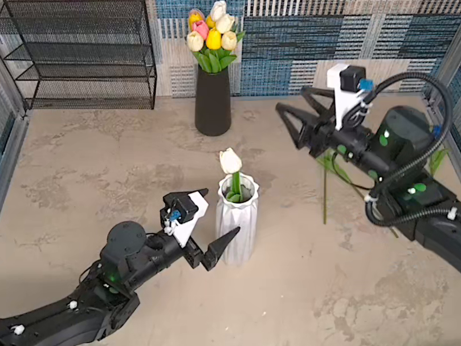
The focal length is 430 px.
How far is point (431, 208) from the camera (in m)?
0.564
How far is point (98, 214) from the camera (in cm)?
100.2
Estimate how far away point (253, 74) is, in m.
1.232
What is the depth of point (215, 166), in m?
1.096
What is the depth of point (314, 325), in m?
0.848
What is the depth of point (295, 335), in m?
0.836
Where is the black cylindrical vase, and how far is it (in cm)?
(213, 92), 108.0 cm
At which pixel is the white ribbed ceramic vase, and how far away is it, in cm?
(241, 216), 77.0 cm
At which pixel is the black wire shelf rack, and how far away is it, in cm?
(106, 58), 117.2 cm
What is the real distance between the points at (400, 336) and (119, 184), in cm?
68.6
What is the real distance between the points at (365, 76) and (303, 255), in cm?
46.6
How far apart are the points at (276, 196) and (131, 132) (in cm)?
42.6
